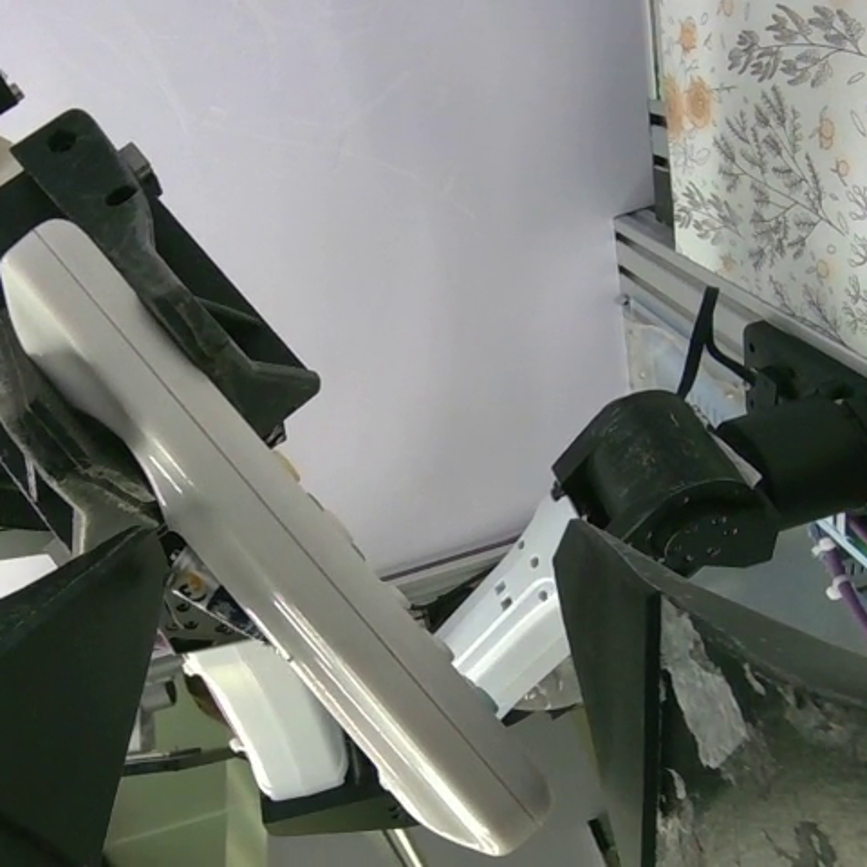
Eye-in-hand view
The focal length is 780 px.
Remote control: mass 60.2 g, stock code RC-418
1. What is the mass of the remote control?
60.2 g
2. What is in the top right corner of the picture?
A panel with a floral pattern
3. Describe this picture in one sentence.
A black robot gripper on the left holds a pale grey remote control seen from its side, with white and black robot arm parts, a plain pale surface and a floral-patterned panel around it.
4. sideways move needed to align with the remote at pixel (x=261, y=542)? Report lengths in cm. Return JSON. Count right as positive.
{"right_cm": -1.6}
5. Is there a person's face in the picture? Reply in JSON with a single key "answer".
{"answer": "no"}
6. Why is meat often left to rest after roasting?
Resting lets the juices settle back into the meat, so less is lost when it is cut.
